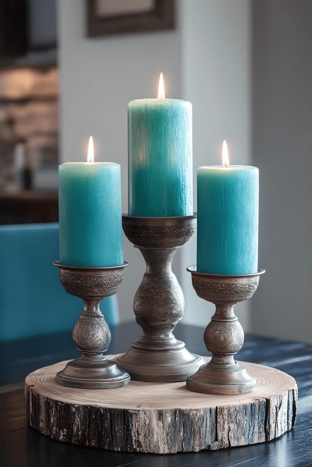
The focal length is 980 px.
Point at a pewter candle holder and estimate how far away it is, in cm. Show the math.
Pixel: (158, 301)
Opposite edges: (158, 217), (158, 379)
Apparent size = 379 - 217 = 162 px
True size ≈ 19.9 cm
Depth = focal length · true size / apparent size = 980 · 19.9 / 162 = 120.4 cm
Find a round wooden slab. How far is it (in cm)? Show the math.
Pixel: (161, 413)
Opposite edges: (26, 411), (294, 413)
Apparent size = √((294 - 26)² + (413 - 411)²) = 268 px
True size ≈ 29.4 cm
Depth = focal length · true size / apparent size = 980 · 29.4 / 268 = 107.5 cm
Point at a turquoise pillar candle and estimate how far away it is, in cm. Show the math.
Pixel: (160, 158)
Opposite edges: (159, 98), (160, 215)
Apparent size = √((160 - 159)² + (215 - 98)²) = 117 px
True size ≈ 14.0 cm
Depth = focal length · true size / apparent size = 980 · 14.0 / 117 = 117.3 cm
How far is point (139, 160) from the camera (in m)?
1.17
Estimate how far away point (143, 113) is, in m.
1.17
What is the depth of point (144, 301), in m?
1.20
